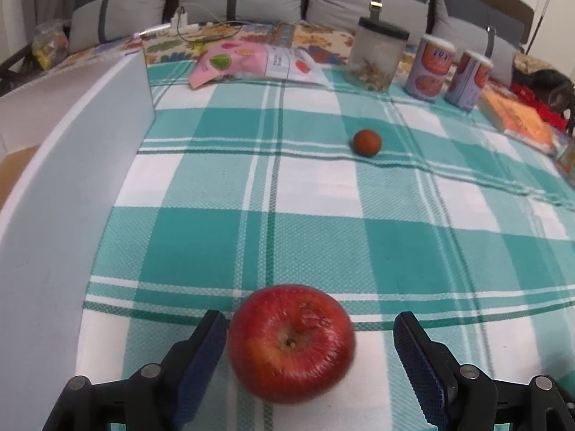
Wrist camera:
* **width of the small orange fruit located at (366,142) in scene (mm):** 32
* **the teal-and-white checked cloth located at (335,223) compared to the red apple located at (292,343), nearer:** red apple
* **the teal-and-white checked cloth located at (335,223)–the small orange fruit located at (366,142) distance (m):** 0.108
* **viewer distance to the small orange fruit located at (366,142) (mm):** 280
